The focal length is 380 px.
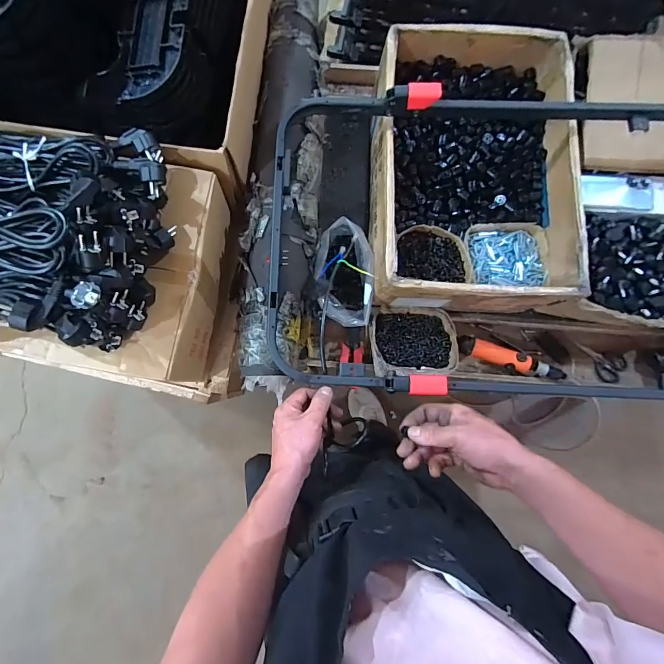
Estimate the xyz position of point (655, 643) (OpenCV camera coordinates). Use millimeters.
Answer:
(188, 183, 265)

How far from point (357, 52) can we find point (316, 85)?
3.584 feet

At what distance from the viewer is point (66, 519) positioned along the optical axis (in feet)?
4.444

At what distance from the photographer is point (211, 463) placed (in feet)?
4.789

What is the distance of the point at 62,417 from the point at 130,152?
1.290 m

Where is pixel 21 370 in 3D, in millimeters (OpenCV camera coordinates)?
(-1218, 151, 1357)

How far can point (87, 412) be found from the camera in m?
1.395

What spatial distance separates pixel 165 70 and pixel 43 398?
4.588 ft

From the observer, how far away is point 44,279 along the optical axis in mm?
452

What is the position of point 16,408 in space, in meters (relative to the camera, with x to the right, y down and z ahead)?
(-1.225, 0.293, 1.349)

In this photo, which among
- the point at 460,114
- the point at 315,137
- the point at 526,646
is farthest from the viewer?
the point at 460,114

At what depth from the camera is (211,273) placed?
63.7 cm

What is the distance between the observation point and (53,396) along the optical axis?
1380 mm

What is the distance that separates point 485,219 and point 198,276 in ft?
1.991

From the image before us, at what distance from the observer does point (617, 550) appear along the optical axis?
1.436 feet

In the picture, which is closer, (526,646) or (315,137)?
(526,646)

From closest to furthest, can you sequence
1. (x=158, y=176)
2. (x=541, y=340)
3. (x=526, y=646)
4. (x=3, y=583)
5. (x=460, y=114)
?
(x=526, y=646) < (x=158, y=176) < (x=460, y=114) < (x=541, y=340) < (x=3, y=583)

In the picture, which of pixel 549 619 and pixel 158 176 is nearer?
pixel 549 619

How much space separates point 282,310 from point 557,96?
2.420ft

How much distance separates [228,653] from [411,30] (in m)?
1.002

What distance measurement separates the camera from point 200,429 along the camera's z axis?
1.448m

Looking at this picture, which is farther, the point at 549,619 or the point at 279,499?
the point at 279,499

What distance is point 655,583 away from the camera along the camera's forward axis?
1.373 ft
